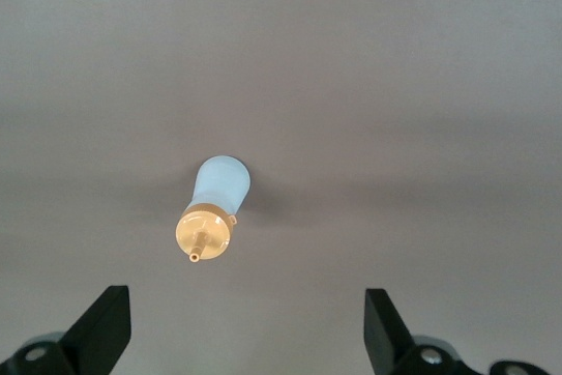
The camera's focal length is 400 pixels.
Operator: The bottle located at (214, 211) is to the right of the end effector, true?
Robot: Nope
Operator: How far is the bottle located at (214, 211) from me, looking through this camera? No need to be exact.
Robot: Approx. 391 millimetres
